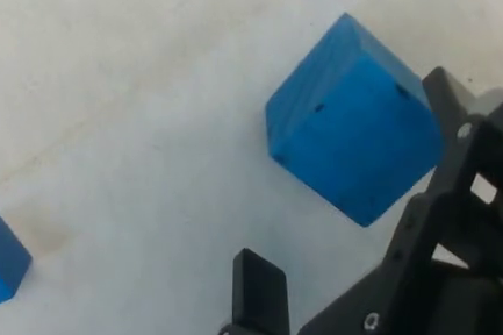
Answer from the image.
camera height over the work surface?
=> The camera is at 28.4 cm.
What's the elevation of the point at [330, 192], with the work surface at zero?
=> It's 5.2 cm up.
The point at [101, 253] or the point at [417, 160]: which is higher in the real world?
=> The point at [417, 160] is higher.
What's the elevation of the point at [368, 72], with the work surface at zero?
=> It's 5.5 cm up.
